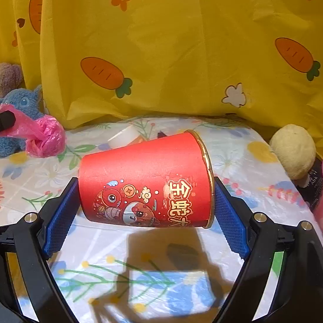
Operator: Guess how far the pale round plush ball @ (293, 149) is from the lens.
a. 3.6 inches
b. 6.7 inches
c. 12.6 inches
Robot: c
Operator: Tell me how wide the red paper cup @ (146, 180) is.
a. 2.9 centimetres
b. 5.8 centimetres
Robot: b
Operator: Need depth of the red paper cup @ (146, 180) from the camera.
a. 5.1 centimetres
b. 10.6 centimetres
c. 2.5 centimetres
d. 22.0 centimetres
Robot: b
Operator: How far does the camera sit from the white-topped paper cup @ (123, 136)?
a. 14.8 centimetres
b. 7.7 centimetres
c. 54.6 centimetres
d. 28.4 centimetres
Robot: d
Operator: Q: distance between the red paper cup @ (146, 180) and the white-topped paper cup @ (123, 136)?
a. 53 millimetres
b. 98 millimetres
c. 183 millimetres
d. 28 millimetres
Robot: c
